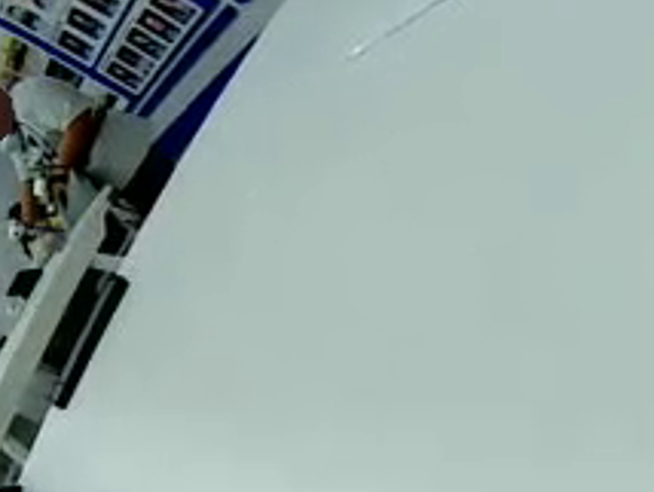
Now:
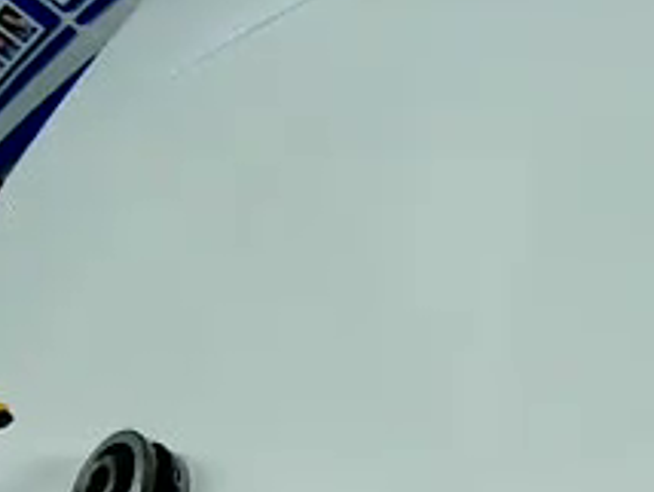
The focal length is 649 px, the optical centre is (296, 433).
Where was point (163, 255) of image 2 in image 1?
[377, 309]
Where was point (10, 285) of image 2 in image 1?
[180, 309]
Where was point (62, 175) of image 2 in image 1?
[235, 173]
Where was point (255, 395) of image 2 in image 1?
out of view
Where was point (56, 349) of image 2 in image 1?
[236, 421]
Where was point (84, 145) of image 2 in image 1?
[257, 136]
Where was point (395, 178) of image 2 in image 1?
out of view
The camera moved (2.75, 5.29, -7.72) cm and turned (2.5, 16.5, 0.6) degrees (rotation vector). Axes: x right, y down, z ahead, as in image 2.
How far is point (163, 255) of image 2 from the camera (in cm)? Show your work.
In image 1: (377, 309)
Lens distortion: too large to triangulate
Depth ≈ 30.3 cm
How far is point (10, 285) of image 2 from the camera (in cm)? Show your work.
In image 1: (180, 309)
Lens distortion: too large to triangulate
Depth ≈ 47.9 cm
